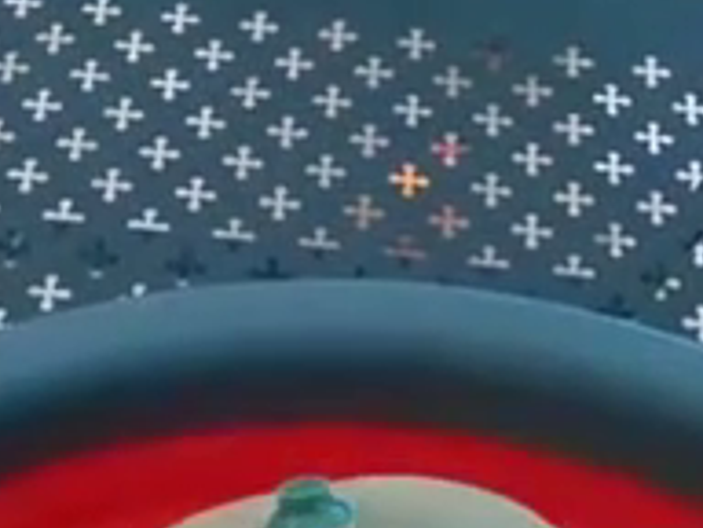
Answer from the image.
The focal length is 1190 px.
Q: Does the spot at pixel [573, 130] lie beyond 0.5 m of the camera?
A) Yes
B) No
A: B)
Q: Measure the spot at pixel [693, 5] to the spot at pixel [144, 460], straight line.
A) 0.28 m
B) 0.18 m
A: B)
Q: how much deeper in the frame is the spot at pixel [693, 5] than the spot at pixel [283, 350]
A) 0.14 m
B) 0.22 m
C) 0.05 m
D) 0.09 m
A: A)
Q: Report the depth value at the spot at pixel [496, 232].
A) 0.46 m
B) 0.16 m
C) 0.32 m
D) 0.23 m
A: D)
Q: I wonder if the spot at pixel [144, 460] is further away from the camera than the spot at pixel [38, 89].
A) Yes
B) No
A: B)
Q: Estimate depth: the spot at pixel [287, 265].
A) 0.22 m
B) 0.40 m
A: A)
